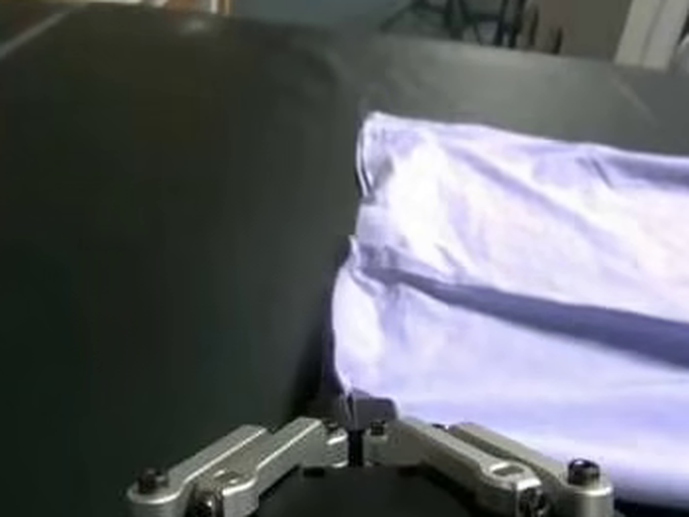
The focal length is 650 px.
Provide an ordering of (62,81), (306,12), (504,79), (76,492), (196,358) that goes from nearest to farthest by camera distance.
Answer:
(76,492) < (196,358) < (62,81) < (504,79) < (306,12)

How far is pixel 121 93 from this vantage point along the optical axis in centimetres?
46.8

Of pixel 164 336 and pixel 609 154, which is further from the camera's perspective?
pixel 609 154

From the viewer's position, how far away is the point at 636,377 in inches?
11.27

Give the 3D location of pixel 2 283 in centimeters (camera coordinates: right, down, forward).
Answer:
(-15.7, 1.1, 29.2)

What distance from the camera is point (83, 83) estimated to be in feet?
1.565

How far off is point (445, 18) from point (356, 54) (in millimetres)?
3192

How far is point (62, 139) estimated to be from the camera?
0.405 metres

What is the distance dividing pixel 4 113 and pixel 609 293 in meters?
0.391

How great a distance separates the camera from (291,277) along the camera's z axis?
1.043 ft

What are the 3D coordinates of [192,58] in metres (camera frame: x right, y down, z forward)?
(-0.128, -0.168, 0.538)

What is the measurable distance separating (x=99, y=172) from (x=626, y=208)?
31.5 cm

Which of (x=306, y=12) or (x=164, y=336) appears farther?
(x=306, y=12)

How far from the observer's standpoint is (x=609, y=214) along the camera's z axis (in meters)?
0.383

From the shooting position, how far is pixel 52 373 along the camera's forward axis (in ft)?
0.827

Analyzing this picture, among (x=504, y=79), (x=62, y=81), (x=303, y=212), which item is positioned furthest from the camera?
(x=504, y=79)

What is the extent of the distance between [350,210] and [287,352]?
12.1 cm

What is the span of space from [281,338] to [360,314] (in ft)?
0.119

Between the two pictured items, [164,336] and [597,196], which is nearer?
[164,336]

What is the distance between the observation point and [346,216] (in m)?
0.366

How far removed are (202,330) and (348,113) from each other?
0.249 meters

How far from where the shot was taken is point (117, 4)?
624mm

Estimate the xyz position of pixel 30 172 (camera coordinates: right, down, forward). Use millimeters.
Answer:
(-183, -50, 371)
